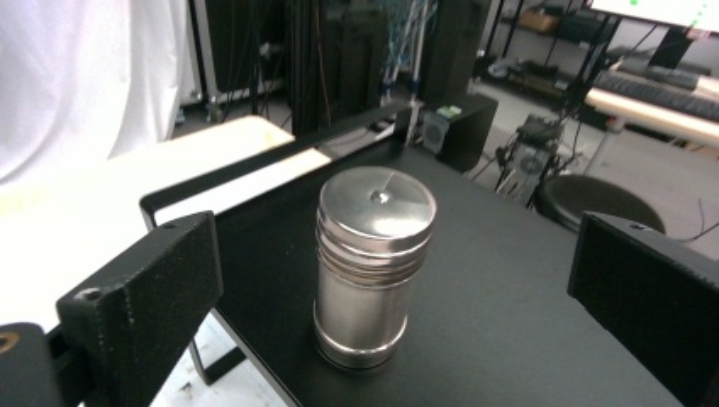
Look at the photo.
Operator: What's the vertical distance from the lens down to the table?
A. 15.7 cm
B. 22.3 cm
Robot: A
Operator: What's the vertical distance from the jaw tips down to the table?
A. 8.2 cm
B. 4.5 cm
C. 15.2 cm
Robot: A
